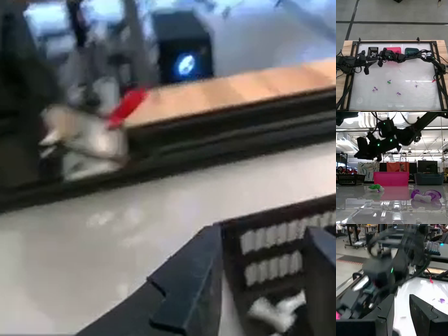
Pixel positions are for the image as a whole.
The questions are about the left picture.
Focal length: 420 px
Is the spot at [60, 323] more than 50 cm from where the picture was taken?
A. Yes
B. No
B. No
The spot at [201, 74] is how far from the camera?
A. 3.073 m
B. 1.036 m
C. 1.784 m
C. 1.784 m
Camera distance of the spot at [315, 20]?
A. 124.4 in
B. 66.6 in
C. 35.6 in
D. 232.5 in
A. 124.4 in
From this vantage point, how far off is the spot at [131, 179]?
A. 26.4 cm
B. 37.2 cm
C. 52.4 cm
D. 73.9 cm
B. 37.2 cm
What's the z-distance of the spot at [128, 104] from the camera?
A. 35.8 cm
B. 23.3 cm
A. 35.8 cm
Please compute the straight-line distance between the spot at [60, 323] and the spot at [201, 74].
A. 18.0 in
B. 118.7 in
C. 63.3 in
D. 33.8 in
C. 63.3 in
